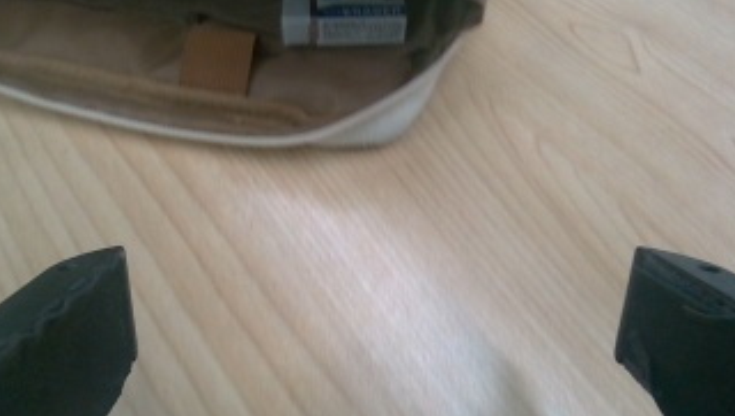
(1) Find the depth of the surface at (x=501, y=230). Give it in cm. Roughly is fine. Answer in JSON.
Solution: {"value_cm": 15}
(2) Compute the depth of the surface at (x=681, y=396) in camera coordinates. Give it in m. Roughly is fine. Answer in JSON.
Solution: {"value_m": 0.08}
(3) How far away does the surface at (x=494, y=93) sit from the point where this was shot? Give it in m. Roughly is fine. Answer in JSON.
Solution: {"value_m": 0.18}
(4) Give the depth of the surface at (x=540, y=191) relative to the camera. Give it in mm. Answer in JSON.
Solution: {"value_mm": 160}
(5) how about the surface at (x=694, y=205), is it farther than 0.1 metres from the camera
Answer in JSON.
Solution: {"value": true}
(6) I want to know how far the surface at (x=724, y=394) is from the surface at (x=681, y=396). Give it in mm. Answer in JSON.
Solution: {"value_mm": 8}
